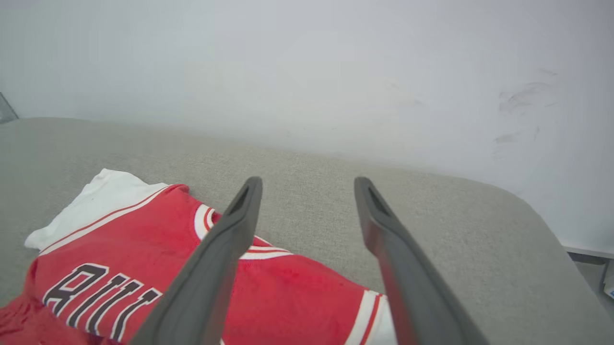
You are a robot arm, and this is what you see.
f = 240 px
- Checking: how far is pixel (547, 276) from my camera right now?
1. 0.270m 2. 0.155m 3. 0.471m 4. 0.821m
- 1.
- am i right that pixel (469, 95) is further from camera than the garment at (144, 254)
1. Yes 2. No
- 1.
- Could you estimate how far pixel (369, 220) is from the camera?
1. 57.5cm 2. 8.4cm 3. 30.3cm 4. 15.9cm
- 2.
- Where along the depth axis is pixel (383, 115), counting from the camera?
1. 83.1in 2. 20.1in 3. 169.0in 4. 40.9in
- 2.
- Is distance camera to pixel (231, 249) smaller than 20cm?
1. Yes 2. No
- 1.
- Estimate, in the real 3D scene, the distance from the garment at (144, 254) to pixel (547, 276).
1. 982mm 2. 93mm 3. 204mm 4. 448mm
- 4.
